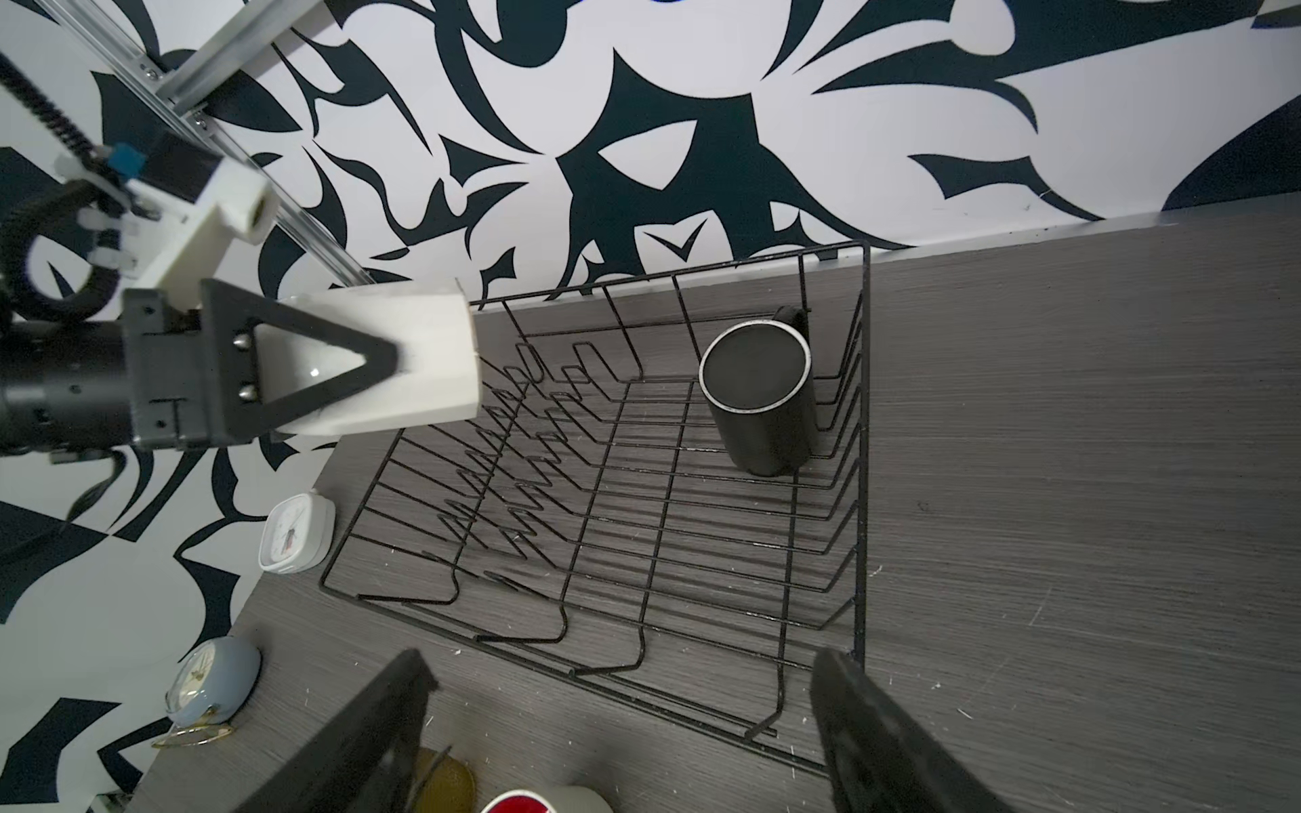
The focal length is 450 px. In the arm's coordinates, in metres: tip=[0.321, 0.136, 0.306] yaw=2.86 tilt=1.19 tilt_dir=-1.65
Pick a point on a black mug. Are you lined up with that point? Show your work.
Black mug: at (760, 394)
Spot straight below the gripper: (809, 757)
Offset right in the picture ~ 0.032 m (measured parallel to the ground, though from here the point appears left of the landing spot)
Offset up in the picture ~ 0.188 m
Picture right, in the arm's axes = (cos(yaw), sin(yaw)) = (cos(2.86), sin(2.86)) = (-0.961, 0.278)
Picture up, in the arm's axes = (-sin(yaw), cos(yaw)) = (-0.278, -0.961)
Move = offset right * picture right + offset up * picture up = 0.032 * (-0.961, 0.278) + 0.188 * (-0.278, -0.961) = (-0.083, -0.172) m
Goal = tip + move = (0.321, 0.136) + (-0.083, -0.172) = (0.238, -0.036) m
Length of the move = sqrt((-0.083)**2 + (-0.172)**2) = 0.191 m
Lined up (within 0.02 m)? 0.191 >= 0.02, so no
